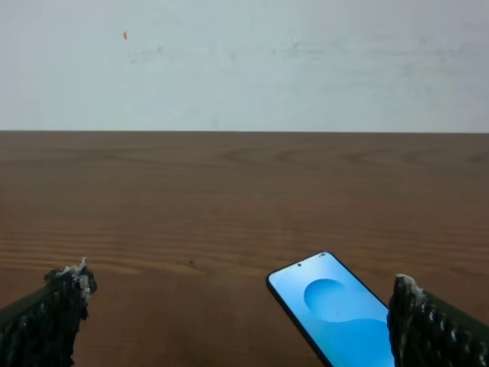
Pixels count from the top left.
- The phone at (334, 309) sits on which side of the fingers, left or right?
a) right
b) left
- a
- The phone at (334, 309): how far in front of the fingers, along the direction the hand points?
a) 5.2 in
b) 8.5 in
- a
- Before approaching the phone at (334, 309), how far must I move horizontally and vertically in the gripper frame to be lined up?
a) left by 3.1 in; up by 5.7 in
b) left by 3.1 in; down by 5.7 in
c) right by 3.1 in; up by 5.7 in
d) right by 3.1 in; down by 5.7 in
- d
